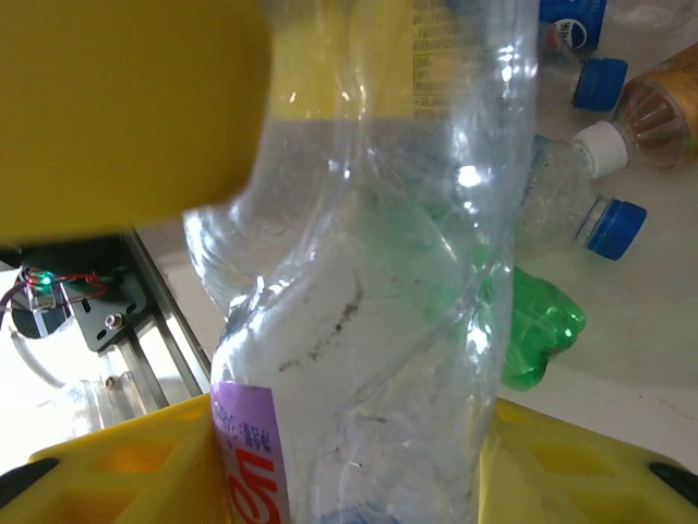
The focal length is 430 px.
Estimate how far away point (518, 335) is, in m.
0.219
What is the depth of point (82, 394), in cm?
35.8
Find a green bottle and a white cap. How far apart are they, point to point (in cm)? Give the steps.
Green bottle: pixel (549, 322), depth ≈ 21.8 cm
White cap: pixel (600, 142), depth ≈ 24.3 cm
Offset across the image ≈ 10.8 cm
Depth offset = 24.3 - 21.8 = 2.5 cm
Distance = √(offset across the image² + depth offset²) = √(10.8² + 2.5²) = 11.1 cm
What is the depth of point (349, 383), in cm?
6.4
